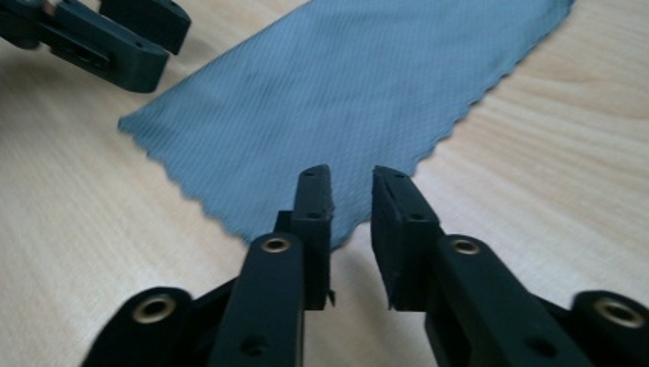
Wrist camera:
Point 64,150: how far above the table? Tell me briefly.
It's 0.0 centimetres up.
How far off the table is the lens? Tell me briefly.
The camera is at 12.0 centimetres.
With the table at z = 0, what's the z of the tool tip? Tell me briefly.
The drop is 2.1 centimetres.
